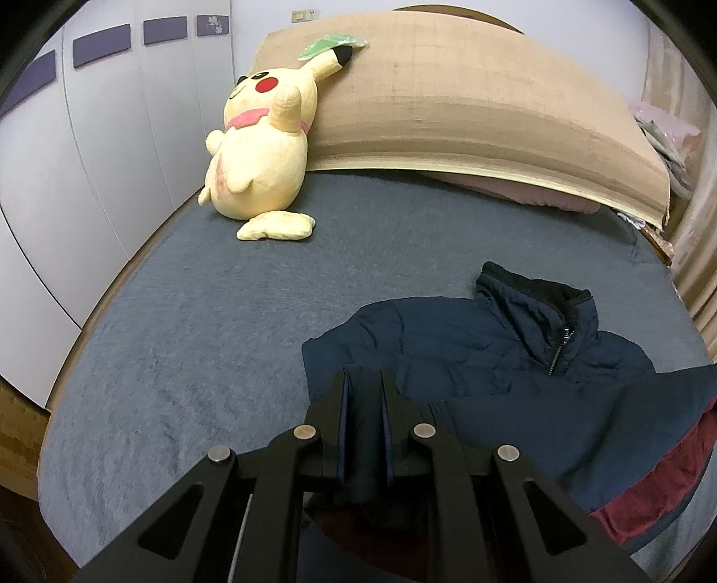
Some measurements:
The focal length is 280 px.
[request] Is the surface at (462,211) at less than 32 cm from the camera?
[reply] no
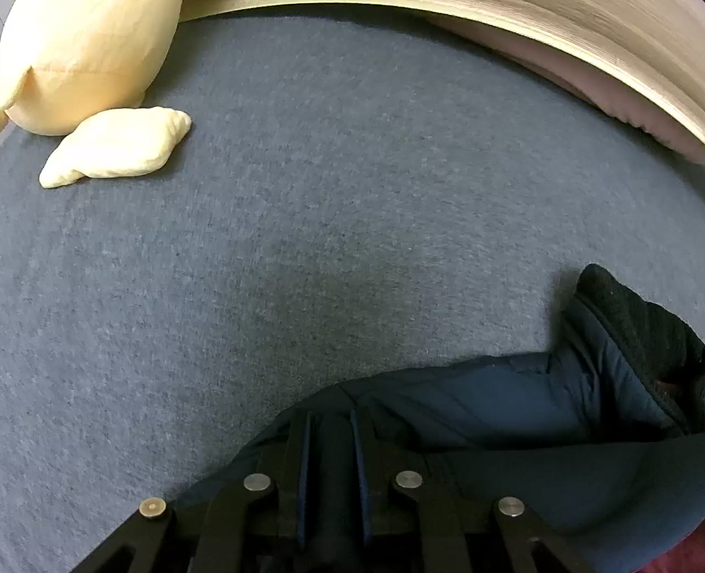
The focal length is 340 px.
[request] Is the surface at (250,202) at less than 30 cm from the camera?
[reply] yes
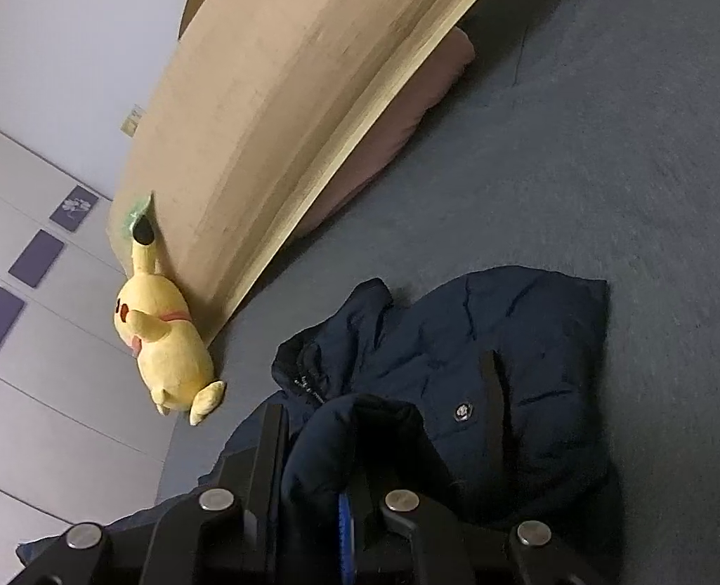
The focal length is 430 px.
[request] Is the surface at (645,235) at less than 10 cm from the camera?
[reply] no
